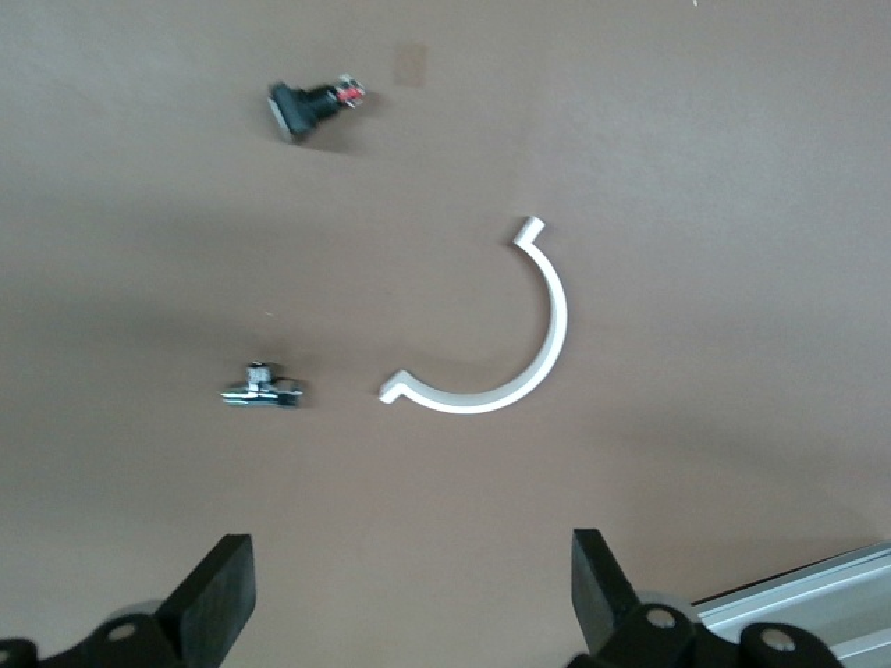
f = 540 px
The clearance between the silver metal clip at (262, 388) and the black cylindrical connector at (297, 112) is 18.0 cm.
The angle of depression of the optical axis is 74 degrees.
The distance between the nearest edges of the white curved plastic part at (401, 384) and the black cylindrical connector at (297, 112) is 15.1 cm.
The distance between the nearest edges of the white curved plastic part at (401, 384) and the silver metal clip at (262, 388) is 6.7 cm.
